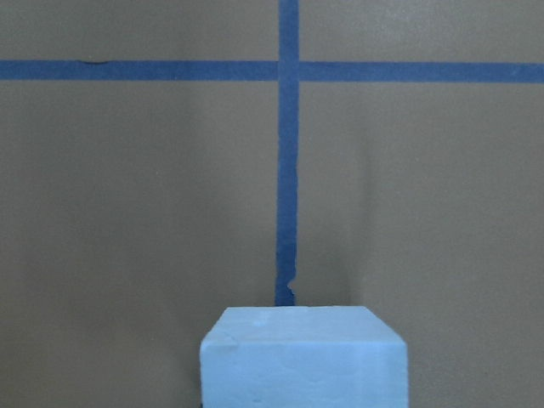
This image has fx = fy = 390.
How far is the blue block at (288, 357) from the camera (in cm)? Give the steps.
Actual span: about 6.2 cm
Opposite edges: (201, 357), (406, 357)
Apparent span = 406 - 201 = 205 px
Distance from the camera = focal length * actual span / apparent span = 390 * 6.2 / 205 = 11.8 cm
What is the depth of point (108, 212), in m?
0.190
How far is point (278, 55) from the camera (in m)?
0.191
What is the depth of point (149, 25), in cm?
19.2
